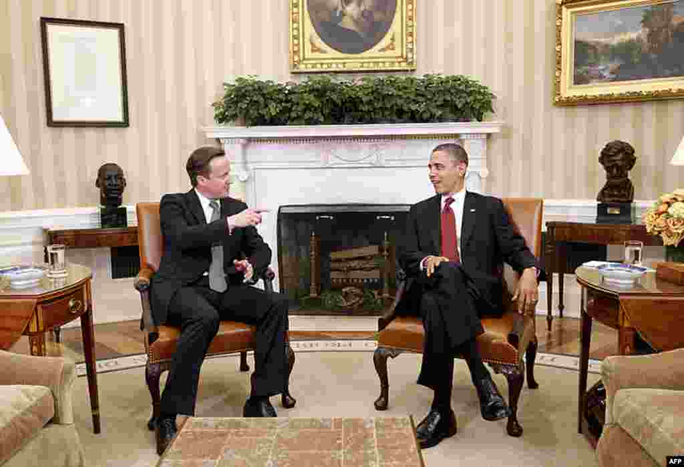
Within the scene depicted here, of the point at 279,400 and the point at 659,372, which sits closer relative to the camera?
the point at 659,372

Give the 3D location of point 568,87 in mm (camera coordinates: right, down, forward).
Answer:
(1901, -1226, 5344)

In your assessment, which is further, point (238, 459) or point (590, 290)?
point (590, 290)

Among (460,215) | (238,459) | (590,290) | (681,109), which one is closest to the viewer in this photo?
(238,459)

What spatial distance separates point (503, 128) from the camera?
5570 mm

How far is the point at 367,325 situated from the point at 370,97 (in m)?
1.83

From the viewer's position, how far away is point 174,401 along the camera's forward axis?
9.56 ft

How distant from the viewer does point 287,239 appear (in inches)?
215

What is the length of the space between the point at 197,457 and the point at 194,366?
1083 mm

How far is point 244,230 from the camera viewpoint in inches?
140

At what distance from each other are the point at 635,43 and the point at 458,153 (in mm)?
2676

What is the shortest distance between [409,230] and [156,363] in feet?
4.83

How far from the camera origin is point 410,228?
3484 millimetres

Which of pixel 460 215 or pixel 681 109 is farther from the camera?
pixel 681 109

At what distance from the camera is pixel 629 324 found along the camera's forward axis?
262 cm

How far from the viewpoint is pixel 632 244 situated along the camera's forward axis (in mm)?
3029

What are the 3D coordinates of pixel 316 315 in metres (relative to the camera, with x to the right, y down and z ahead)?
(-0.22, 0.69, 5.41)

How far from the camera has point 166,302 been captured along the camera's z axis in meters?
3.15

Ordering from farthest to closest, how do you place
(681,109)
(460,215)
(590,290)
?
(681,109)
(460,215)
(590,290)

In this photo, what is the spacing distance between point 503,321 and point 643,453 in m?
1.27

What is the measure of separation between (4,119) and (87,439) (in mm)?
3276

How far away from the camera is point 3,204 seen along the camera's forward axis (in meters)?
5.24

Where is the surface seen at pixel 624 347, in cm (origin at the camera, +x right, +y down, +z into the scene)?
(117, 47, 264)
